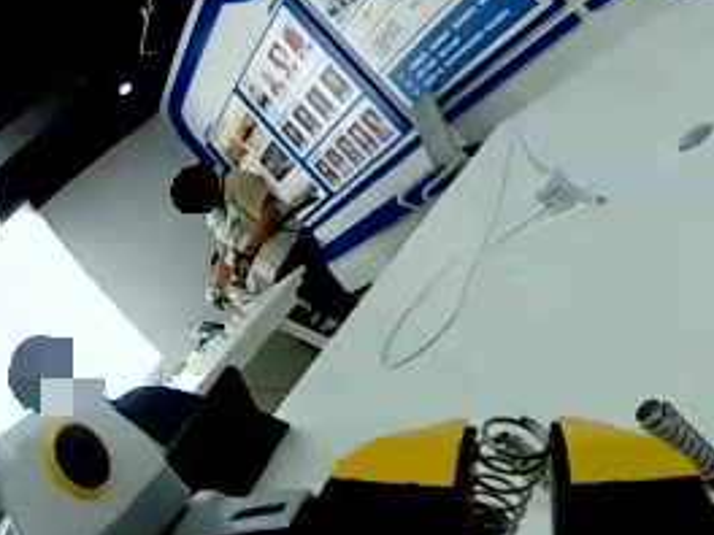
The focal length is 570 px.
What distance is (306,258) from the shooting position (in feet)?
9.242

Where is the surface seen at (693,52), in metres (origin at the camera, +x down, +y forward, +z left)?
(-0.270, 0.596, -0.425)

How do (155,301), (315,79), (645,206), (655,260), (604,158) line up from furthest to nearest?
(155,301)
(315,79)
(604,158)
(645,206)
(655,260)

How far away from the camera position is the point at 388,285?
96.2 centimetres

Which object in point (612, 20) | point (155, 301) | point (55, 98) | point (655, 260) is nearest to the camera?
point (655, 260)

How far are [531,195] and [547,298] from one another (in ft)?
0.924

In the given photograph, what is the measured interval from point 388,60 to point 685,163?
2.697m

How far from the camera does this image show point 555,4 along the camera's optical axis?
83.13 inches

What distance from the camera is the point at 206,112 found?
4.427 metres

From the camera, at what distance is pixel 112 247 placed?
14.964 feet

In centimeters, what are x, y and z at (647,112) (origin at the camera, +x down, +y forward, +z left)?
(-17.8, 58.5, -33.8)

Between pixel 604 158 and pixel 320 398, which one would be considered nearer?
pixel 604 158

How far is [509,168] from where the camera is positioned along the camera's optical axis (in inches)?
35.69

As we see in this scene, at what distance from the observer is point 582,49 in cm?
219.6

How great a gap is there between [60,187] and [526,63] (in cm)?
395.6

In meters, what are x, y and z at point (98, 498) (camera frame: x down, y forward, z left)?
(0.081, 0.170, 0.092)

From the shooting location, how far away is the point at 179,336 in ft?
15.214

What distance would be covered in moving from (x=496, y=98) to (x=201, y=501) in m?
2.749

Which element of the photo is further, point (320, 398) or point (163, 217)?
point (163, 217)

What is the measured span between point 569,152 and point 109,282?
175.72 inches

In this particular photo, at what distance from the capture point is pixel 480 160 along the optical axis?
1145 mm

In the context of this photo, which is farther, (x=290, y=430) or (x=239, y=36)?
(x=239, y=36)

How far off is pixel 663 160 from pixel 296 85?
3.314 metres
